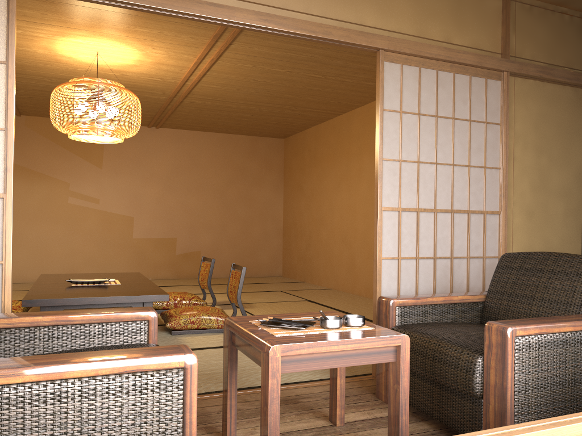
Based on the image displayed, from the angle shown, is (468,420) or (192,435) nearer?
(192,435)

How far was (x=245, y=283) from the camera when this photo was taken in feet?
26.1

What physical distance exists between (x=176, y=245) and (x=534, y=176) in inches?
240

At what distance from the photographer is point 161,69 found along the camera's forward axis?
5.22 metres

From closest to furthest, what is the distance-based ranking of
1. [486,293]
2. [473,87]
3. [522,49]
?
[486,293]
[522,49]
[473,87]

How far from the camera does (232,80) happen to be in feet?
18.3

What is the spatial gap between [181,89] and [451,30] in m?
3.62

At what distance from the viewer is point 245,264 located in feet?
29.1

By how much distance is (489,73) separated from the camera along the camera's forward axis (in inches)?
130

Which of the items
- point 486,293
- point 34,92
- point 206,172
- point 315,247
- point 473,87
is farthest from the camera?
point 206,172

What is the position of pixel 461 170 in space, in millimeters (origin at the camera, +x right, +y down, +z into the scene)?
(1501, -512, 4444)

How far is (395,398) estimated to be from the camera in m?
1.82

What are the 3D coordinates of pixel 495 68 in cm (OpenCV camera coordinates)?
(134, -104, 329)

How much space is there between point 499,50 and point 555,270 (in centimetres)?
172

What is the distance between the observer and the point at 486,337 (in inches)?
75.5

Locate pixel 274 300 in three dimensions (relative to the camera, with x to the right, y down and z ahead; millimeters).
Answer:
(-202, 875, 6075)

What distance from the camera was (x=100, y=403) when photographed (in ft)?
4.21

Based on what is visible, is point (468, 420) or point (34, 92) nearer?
point (468, 420)

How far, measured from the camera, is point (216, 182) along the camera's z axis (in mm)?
8651

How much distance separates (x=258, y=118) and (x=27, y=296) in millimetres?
4647

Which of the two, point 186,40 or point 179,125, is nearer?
point 186,40

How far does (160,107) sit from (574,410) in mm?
6142

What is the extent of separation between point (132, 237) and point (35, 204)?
1479 millimetres
